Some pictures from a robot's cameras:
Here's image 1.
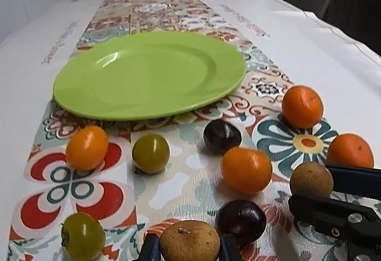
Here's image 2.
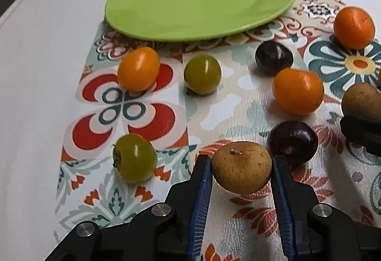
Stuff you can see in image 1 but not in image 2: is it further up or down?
up
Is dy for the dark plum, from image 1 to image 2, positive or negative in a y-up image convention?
positive
